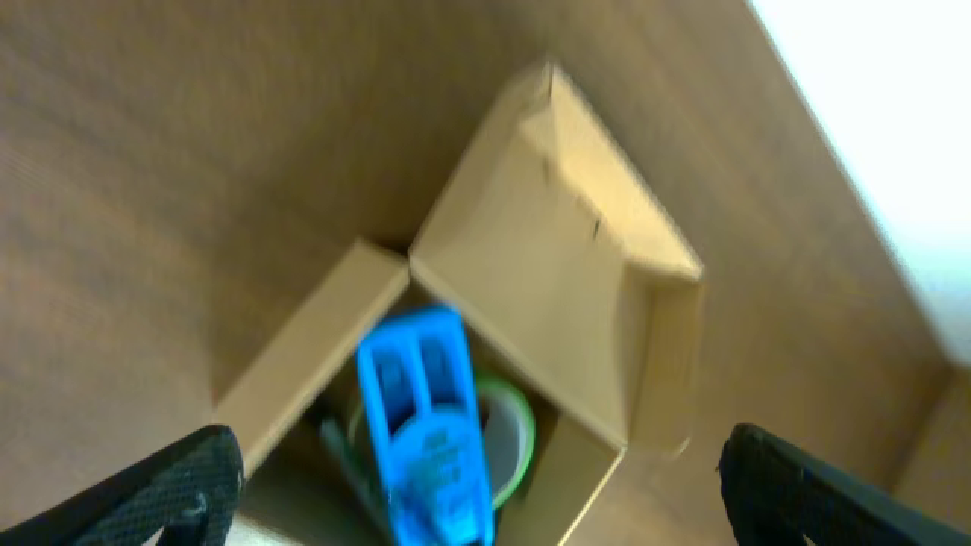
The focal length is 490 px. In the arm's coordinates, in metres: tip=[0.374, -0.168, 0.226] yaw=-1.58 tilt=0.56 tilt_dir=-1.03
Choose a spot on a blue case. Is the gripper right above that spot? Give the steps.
Blue case: at (416, 379)
Going straight down, the gripper lands at: (303, 267)
Gap right in the picture ≈ 0.036 m
Gap up in the picture ≈ -0.043 m
Picture right, in the arm's axes = (cos(yaw), sin(yaw)) = (cos(-1.58), sin(-1.58)) = (-0.009, -1.000)
Picture up, in the arm's axes = (-sin(yaw), cos(yaw)) = (1.000, -0.009)
Move = gap right × picture right + gap up × picture up = 0.036 × (-0.009, -1.000) + (-0.043) × (1.000, -0.009) = (-0.043, -0.036) m
New position = tip + move = (0.374, -0.168) + (-0.043, -0.036) = (0.331, -0.204) m
Distance to move = √((-0.043)² + (-0.036)²) = 0.056 m
Lined up (within 0.02 m)? 0.056 ≥ 0.02, so no
